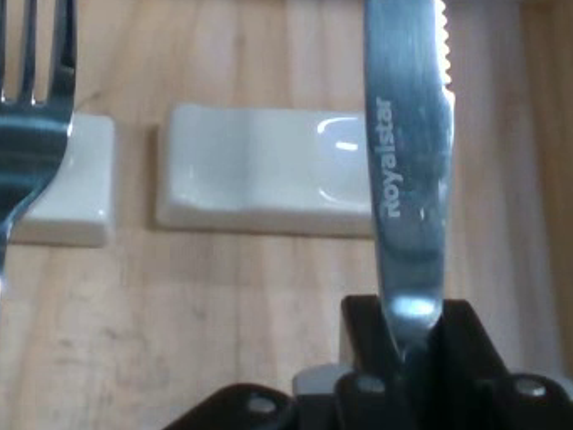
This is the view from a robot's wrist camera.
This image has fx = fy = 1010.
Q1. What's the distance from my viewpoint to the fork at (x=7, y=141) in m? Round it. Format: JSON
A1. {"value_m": 0.25}

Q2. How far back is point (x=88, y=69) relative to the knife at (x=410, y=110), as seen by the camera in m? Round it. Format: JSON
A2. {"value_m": 0.11}

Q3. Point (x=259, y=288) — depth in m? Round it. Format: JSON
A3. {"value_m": 0.28}

